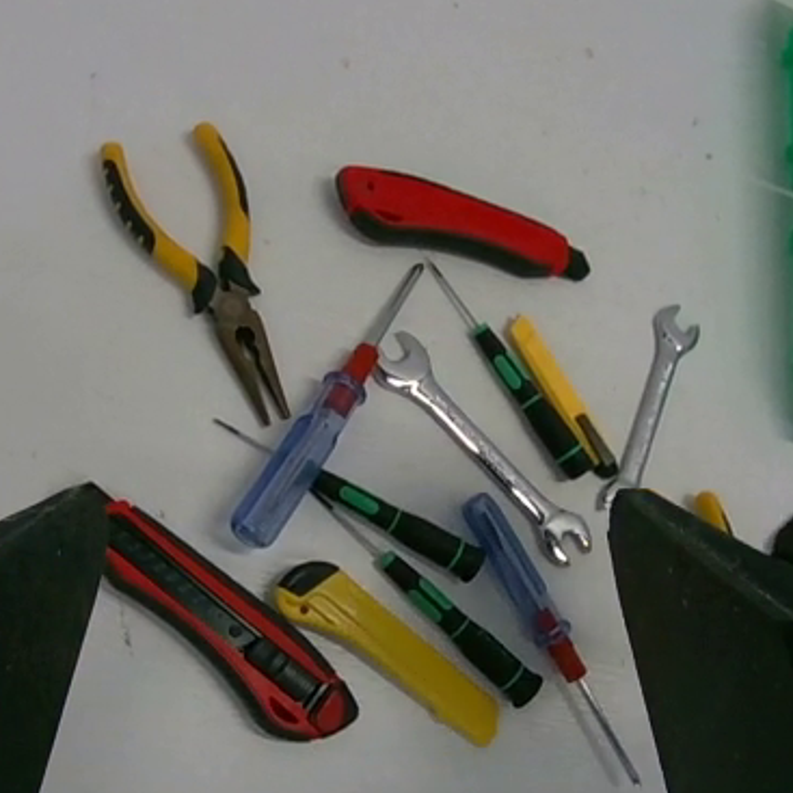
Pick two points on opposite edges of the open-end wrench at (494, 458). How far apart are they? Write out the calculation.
Real span ≈ 14.5 cm
Endpoints: (395, 358), (586, 552)
Apparent span = √((586 − 395)² + (552 − 358)²) = 272 px
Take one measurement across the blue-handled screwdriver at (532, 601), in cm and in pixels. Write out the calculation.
Real span ≈ 16.8 cm
Endpoints: (471, 498), (639, 782)
Apparent span = √((639 − 471)² + (782 − 498)²) = 330 px
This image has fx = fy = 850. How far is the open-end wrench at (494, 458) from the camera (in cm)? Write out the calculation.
Distance = focal length × real span ÷ apparent span = 850 × 14.5 ÷ 272 = 45.3 cm
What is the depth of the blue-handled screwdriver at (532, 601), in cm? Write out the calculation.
Distance = focal length × real span ÷ apparent span = 850 × 16.8 ÷ 330 = 43.3 cm
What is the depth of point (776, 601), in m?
0.092
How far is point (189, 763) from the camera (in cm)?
35.6
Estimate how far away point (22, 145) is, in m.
0.410
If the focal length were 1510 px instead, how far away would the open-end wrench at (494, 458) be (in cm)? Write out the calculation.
Distance = focal length × real span ÷ apparent span = 1510 × 14.5 ÷ 272 = 80.5 cm
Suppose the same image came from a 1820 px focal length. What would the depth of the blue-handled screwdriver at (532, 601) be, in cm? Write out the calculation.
Distance = focal length × real span ÷ apparent span = 1820 × 16.8 ÷ 330 = 92.7 cm
